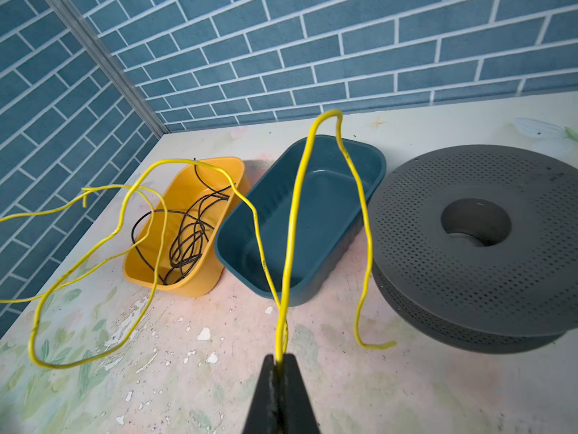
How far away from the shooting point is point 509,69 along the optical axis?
41.7 centimetres

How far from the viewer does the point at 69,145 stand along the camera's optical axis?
60.8 cm

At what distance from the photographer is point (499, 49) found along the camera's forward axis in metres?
0.402

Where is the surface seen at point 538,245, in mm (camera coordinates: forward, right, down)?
(219, 212, 23)

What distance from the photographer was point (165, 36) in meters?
0.569

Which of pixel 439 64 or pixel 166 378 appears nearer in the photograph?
pixel 166 378

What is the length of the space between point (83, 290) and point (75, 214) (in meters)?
0.260

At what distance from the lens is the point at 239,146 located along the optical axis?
0.591 meters

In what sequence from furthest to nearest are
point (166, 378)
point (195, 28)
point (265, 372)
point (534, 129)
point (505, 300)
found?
point (195, 28) → point (534, 129) → point (166, 378) → point (505, 300) → point (265, 372)

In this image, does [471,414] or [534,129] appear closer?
[471,414]

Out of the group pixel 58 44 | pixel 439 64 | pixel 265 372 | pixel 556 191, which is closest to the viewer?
pixel 265 372

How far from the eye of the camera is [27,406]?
35.9 cm

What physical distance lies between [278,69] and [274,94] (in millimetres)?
60

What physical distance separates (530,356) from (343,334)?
0.167 m

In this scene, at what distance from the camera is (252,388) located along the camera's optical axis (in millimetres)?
278

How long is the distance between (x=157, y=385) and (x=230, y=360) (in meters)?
0.112

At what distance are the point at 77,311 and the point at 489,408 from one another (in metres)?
0.627

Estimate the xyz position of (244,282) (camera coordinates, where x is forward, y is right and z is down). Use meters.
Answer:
(0.287, -0.053, 0.074)

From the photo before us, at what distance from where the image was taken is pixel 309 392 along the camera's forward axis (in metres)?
0.260

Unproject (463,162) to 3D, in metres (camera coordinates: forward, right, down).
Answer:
(0.288, 0.196, -0.057)

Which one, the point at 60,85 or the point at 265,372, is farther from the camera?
the point at 60,85

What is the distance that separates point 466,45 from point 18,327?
970 mm

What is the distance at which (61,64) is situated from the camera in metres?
0.587
